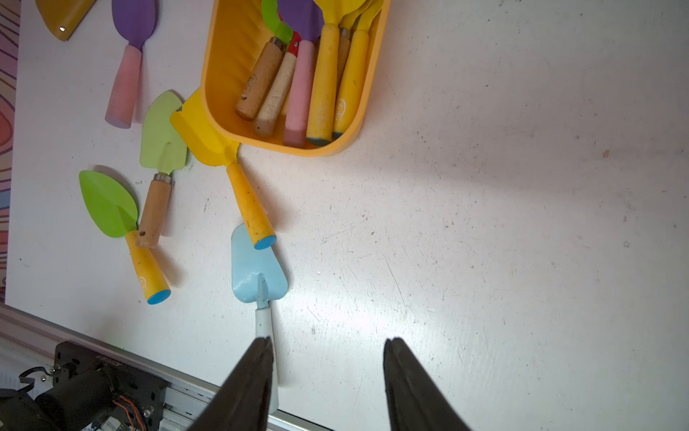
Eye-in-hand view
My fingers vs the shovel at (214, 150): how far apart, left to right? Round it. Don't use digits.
Fifteen centimetres left.
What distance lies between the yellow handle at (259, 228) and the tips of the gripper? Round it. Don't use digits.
Eighteen centimetres.
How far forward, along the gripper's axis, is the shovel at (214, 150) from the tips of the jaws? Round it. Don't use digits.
Twenty-five centimetres.
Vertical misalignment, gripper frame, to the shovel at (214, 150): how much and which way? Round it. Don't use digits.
Two centimetres up.
